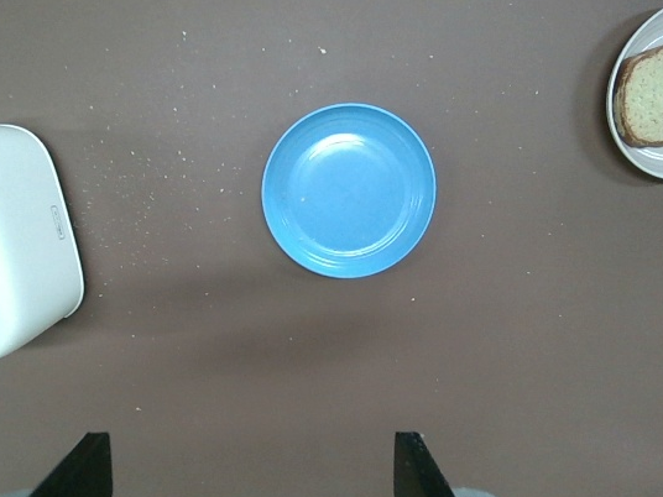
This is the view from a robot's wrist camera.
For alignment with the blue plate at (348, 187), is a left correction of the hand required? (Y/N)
N.
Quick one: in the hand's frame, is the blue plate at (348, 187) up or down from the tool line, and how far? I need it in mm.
Up by 113 mm.
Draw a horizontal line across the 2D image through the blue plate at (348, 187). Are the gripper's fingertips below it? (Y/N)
Y.
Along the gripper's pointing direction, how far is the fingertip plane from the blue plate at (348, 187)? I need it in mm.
~405 mm.
